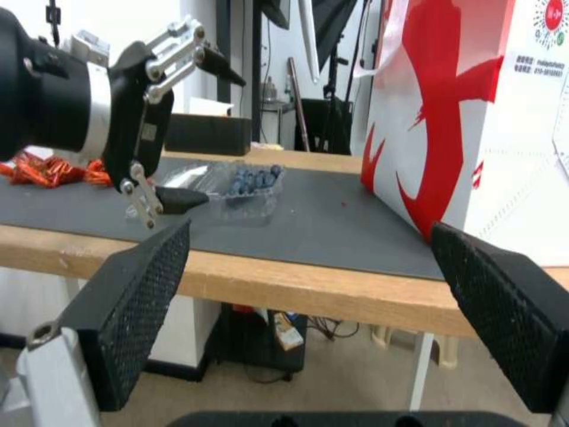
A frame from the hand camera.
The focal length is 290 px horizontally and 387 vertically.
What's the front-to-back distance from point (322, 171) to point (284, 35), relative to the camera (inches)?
74.5 inches.
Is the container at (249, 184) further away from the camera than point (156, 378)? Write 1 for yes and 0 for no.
0
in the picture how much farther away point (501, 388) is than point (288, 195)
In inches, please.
29.0 inches.
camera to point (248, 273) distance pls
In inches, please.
11.1 inches.
